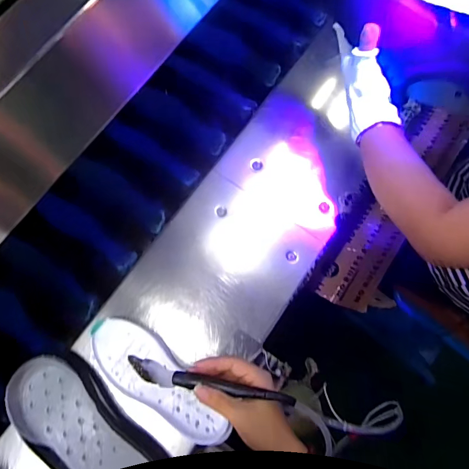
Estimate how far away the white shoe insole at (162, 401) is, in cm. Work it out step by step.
Edge pixels: (102, 319), (204, 445)
Actual size across the view ≈ 21.7 cm
Size in the image = √((204 - 102)² + (445 - 319)²) = 162 px
Focal length ≈ 380 px
Depth = focal length · actual size / size in the image = 380 · 21.7 / 162 = 50.9 cm
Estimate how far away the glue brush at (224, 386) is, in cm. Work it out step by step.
Edge pixels: (129, 363), (295, 404)
Actual size across the view ≈ 16.8 cm
Size in the image = √((295 - 129)² + (404 - 363)²) = 171 px
Depth = focal length · actual size / size in the image = 380 · 16.8 / 171 = 37.3 cm
